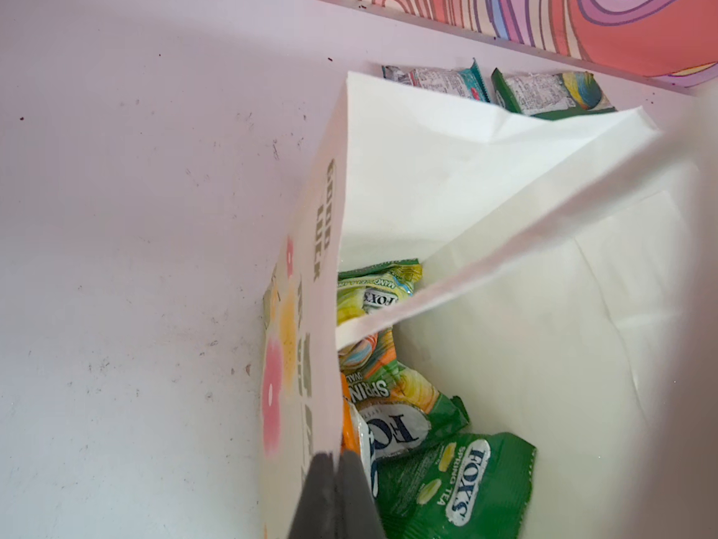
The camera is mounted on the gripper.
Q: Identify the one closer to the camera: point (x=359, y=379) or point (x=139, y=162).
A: Point (x=359, y=379).
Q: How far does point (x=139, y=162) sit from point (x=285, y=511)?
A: 31.4 cm.
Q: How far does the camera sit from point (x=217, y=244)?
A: 36.0 cm.
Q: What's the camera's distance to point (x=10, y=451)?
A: 27.5 cm.
